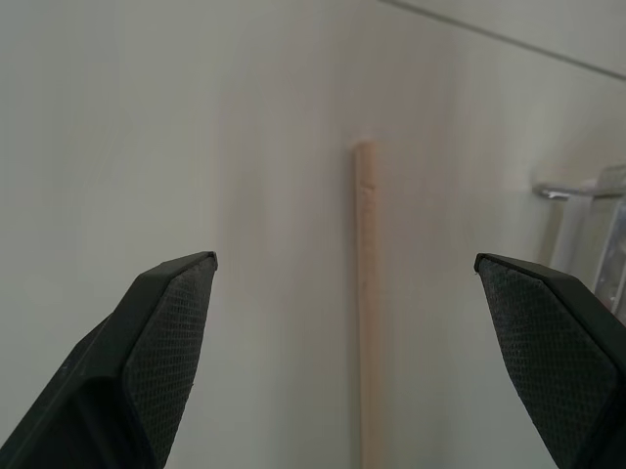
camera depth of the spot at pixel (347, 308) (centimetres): 14.9
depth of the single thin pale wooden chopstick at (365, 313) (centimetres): 15.0
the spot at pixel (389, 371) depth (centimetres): 15.1
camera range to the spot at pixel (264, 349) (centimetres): 14.2
